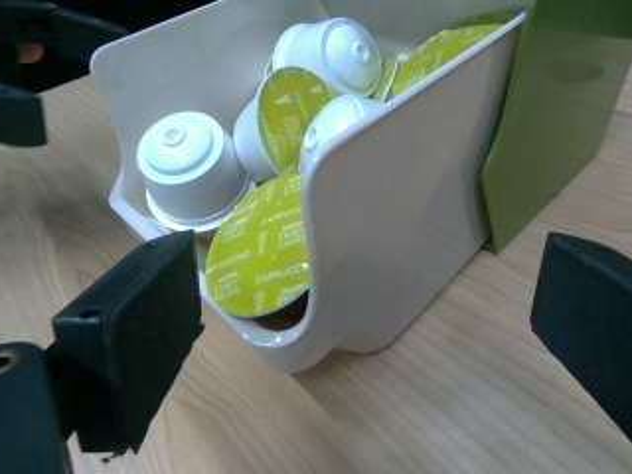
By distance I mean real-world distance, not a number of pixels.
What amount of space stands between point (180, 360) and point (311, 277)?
1.74 inches

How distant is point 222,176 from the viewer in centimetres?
17.8

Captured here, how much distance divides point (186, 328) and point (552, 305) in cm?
7.7

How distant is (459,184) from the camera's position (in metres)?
0.16

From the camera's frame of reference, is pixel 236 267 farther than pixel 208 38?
No

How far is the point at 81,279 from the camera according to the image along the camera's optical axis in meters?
0.24

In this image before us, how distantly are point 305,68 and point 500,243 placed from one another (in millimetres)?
126

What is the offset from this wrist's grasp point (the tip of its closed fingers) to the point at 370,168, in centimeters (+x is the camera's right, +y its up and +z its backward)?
(0.4, 2.4, -0.1)

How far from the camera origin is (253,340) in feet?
0.42

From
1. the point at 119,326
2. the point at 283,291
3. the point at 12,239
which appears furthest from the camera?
the point at 12,239

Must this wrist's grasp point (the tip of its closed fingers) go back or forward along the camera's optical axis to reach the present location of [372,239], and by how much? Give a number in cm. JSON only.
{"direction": "forward", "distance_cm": 1.9}

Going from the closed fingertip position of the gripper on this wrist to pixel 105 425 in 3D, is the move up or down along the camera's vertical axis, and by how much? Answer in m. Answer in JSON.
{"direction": "down", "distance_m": 0.023}

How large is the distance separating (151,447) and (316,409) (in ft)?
0.22

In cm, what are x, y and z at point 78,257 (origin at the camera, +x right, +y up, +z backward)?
(-14.2, -1.2, -25.7)

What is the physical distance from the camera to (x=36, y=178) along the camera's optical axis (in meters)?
0.34

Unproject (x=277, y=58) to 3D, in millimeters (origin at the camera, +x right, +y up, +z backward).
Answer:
(-18, 84, -201)

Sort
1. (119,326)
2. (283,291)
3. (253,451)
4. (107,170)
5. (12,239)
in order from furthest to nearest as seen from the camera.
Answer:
(107,170)
(12,239)
(253,451)
(283,291)
(119,326)

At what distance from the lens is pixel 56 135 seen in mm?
387

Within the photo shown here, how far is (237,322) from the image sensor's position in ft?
0.44

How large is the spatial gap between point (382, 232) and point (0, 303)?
22.4cm

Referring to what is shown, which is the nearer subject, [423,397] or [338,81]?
[423,397]

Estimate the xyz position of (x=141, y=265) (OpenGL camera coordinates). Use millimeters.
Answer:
(-31, -5, -78)

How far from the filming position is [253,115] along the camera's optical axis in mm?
170

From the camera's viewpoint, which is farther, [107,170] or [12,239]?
[107,170]

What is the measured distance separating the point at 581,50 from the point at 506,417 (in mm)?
147

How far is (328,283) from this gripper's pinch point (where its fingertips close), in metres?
0.01

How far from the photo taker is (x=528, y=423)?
15.5cm
